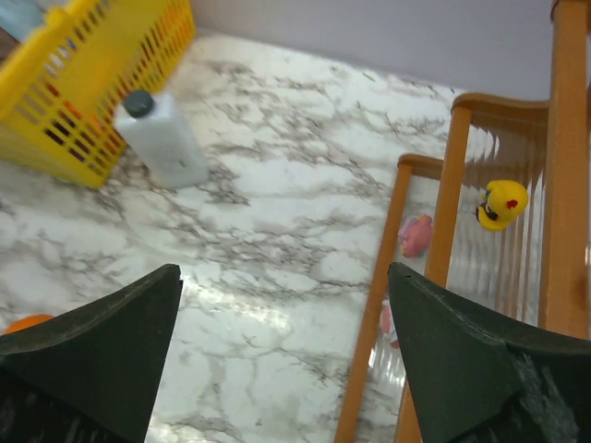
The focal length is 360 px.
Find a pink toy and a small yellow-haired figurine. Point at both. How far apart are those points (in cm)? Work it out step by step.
Pink toy: pixel (416, 233), depth ≈ 44.9 cm
Small yellow-haired figurine: pixel (505, 197), depth ≈ 31.4 cm
Offset in the image plane ≈ 4.9 cm
Depth offset = 44.9 − 31.4 = 13.5 cm
Distance = √(offset in the image plane² + depth offset²) = √(4.9² + 13.5²) = 14.4 cm
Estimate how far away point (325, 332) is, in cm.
48.1
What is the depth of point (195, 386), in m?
0.468
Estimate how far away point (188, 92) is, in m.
0.673
